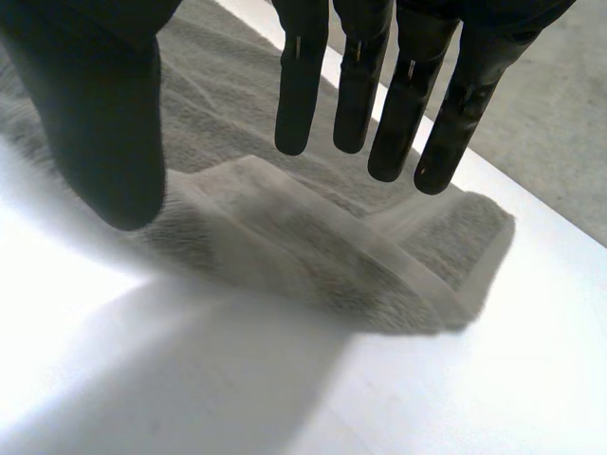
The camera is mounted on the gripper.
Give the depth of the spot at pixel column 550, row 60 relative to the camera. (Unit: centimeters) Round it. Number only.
51
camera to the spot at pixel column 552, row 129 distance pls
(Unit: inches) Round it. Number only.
21
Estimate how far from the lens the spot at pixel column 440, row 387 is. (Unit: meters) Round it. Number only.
0.28
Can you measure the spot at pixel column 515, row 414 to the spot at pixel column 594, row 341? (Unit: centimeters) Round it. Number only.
17
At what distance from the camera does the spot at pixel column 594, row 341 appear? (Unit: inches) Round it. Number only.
15
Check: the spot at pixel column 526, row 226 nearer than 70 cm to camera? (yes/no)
Yes.
